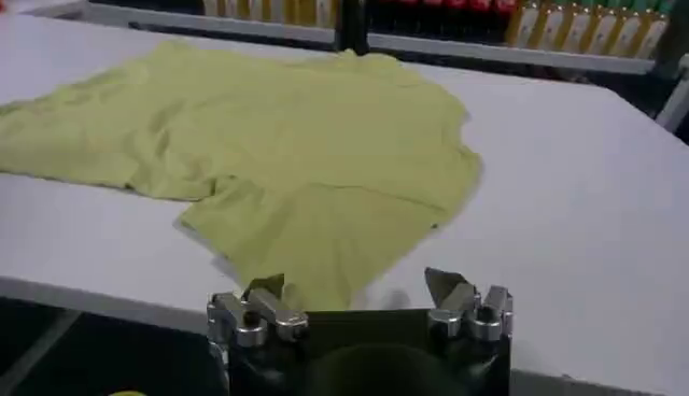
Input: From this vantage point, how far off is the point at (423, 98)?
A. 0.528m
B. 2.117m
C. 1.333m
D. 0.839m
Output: A.
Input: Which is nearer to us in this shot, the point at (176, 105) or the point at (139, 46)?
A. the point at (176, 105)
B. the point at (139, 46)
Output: A.
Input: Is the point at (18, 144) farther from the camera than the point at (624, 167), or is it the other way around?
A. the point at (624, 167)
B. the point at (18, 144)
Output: A.
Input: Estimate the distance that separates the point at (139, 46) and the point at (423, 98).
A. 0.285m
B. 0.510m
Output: B.
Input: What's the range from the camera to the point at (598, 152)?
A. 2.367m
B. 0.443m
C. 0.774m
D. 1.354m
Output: B.
